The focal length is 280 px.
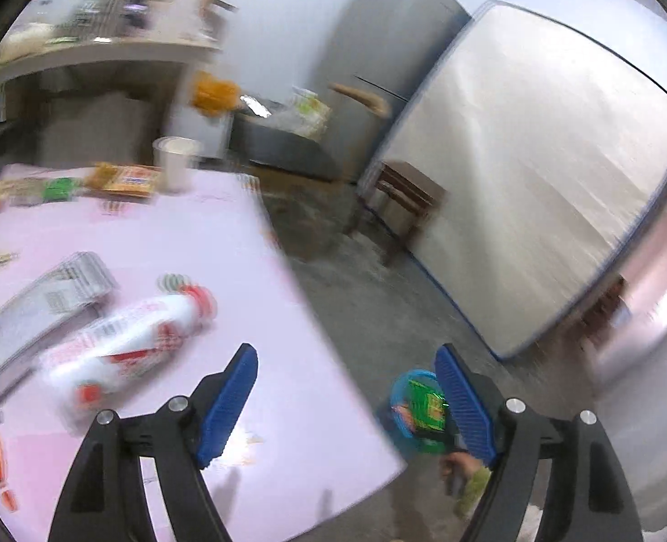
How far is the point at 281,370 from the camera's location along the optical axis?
0.950ft

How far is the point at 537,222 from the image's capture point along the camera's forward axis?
1065mm

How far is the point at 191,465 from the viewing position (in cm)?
5.1

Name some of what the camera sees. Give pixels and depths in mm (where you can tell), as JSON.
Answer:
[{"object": "red-and-white wrapper", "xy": [125, 339], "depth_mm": 183}, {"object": "pink tablecloth", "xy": [297, 405], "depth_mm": 266}, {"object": "basket", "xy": [400, 392], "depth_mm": 657}, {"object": "white cup", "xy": [174, 164], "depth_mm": 395}, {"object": "grey flat pack", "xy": [39, 303]}, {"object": "mattress", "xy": [547, 178], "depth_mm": 997}]

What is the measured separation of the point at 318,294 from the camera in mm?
1083

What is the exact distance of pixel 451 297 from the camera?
4.750ft

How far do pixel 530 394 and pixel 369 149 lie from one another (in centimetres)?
187.5

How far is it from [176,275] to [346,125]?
1623 mm

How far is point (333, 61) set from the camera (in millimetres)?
1516

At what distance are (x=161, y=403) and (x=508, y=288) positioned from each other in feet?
4.721

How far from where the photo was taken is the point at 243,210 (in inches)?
18.89

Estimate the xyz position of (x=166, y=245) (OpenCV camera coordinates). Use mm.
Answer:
(-237, -38, 344)

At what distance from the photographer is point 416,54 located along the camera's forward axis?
1318 millimetres

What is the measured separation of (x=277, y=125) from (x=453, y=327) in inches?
52.98

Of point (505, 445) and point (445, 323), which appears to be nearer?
point (505, 445)

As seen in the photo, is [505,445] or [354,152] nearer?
[505,445]

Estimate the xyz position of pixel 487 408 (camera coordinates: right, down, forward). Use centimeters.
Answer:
(4.9, 4.4, 7.1)

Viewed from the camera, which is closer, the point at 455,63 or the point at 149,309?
the point at 149,309
